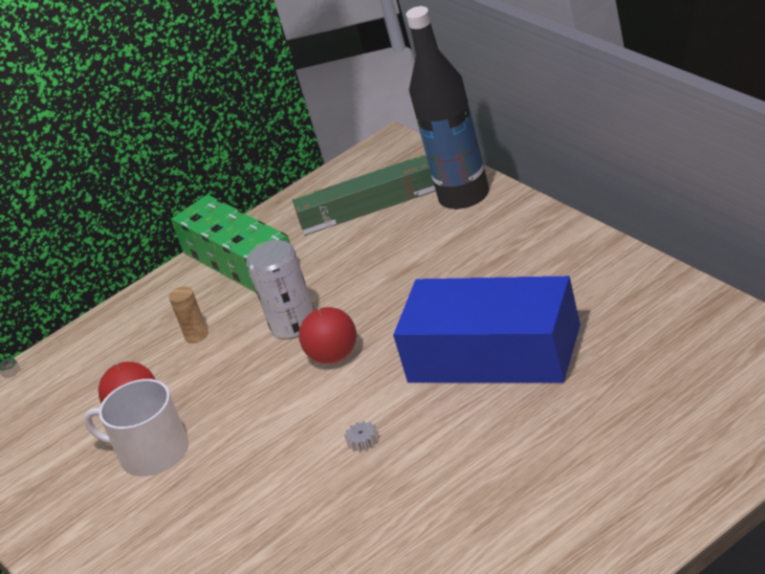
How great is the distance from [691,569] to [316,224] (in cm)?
87.5

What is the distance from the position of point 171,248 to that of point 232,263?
1.642 feet

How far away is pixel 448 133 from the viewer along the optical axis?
8.134ft

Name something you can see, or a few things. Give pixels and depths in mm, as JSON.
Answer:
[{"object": "cylinder", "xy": [188, 315], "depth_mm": 2424}, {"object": "gear", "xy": [361, 436], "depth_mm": 2191}]

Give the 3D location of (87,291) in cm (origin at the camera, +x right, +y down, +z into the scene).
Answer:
(-48.0, 0.7, 292.3)

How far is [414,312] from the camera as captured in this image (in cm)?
225.3

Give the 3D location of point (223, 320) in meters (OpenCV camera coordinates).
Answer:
(-0.220, 0.047, 2.477)

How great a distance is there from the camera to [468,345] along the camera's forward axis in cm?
220.6

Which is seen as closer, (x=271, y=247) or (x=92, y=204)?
(x=271, y=247)

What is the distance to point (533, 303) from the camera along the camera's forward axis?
221.0 cm

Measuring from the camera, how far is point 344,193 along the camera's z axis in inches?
101.50

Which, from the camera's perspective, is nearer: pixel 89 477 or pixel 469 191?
pixel 89 477

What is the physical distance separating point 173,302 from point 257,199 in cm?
67.6

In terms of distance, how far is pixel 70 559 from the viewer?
7.100 feet

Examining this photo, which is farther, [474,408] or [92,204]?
[92,204]

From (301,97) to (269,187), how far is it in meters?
0.165

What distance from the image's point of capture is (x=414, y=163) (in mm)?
2598

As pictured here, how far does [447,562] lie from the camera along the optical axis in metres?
2.010
